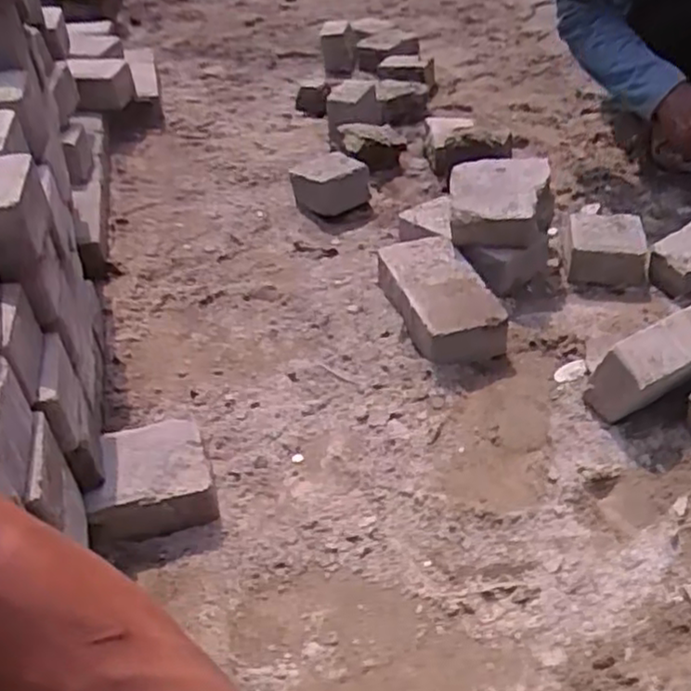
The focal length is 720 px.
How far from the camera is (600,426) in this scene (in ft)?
2.578

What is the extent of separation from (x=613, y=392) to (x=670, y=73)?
1.816ft

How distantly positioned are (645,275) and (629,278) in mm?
22

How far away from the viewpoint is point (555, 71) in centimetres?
151.3

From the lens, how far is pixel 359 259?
3.500 ft

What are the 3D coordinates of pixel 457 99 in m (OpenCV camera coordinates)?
(0.224, -0.476, 1.439)

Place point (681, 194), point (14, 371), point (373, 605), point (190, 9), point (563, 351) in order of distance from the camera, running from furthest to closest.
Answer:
1. point (190, 9)
2. point (681, 194)
3. point (563, 351)
4. point (373, 605)
5. point (14, 371)

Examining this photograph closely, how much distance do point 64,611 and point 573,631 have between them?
454 millimetres

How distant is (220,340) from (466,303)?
323 mm

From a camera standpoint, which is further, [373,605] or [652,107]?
[652,107]

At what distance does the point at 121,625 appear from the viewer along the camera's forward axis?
1.033 feet

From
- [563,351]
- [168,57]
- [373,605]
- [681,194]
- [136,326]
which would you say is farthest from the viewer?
[168,57]

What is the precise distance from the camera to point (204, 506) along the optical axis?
0.697m

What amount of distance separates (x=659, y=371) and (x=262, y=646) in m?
0.476

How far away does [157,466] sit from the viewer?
70.5cm

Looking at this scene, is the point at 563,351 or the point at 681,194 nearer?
the point at 563,351

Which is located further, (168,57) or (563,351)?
(168,57)

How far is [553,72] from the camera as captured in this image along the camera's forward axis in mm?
1509

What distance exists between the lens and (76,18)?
5.044ft

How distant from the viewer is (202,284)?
105.6cm

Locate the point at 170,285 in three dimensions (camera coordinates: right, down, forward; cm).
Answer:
(-24.2, -8.0, 105.5)

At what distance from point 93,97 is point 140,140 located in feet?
0.393

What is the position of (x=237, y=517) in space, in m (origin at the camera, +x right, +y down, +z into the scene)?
(-0.106, 0.173, 0.720)
